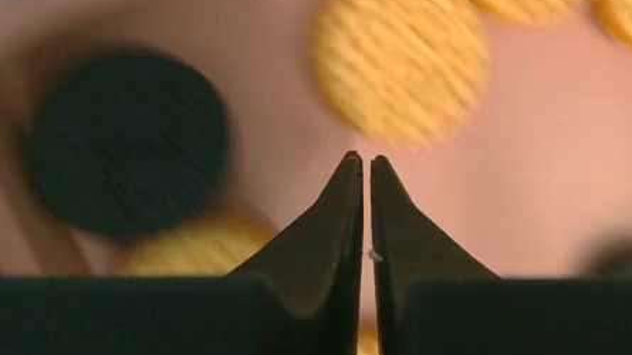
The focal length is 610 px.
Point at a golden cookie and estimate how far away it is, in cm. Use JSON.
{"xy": [398, 46], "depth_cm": 15.4}
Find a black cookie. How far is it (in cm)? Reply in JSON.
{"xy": [129, 124], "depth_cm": 13.6}
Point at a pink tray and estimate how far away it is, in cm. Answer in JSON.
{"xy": [619, 145], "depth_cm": 19.6}
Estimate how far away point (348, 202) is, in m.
0.11
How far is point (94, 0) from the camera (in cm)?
12.6
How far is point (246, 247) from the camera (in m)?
0.15
